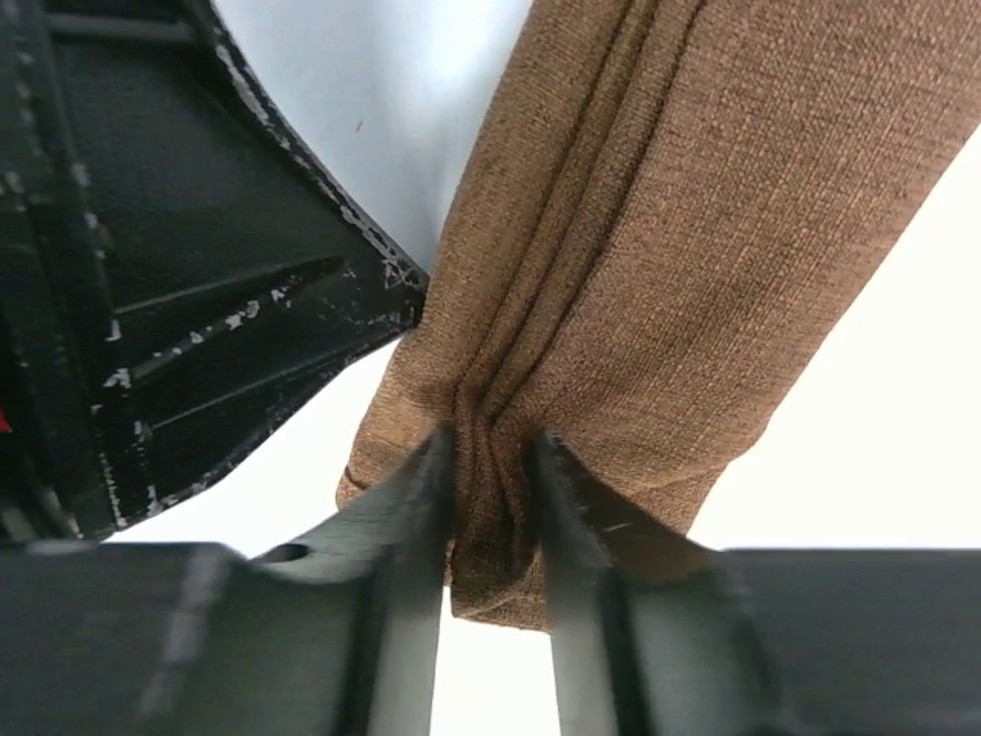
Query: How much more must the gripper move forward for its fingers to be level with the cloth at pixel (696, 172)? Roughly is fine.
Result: About 3 centimeters, forward only.
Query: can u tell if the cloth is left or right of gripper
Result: Should be right.
